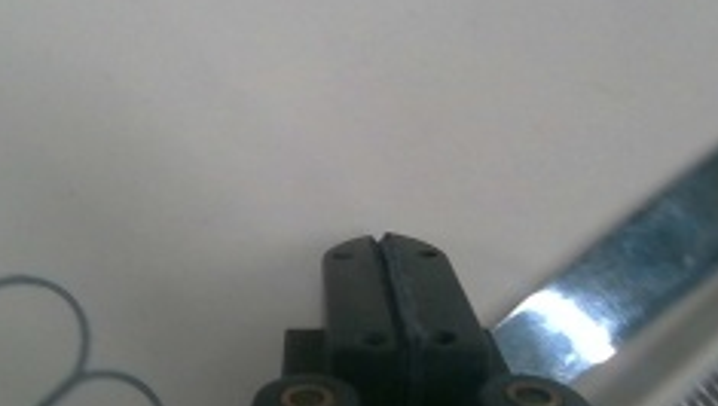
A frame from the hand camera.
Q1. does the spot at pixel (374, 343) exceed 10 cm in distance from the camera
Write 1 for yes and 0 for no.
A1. 0

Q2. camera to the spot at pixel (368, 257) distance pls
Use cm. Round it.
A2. It's 10 cm away.

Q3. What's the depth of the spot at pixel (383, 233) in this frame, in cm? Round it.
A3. Maybe 12 cm.

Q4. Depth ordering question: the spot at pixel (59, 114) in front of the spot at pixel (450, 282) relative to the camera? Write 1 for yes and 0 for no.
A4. 0

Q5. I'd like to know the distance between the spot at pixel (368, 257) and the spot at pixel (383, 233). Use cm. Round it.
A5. 2 cm

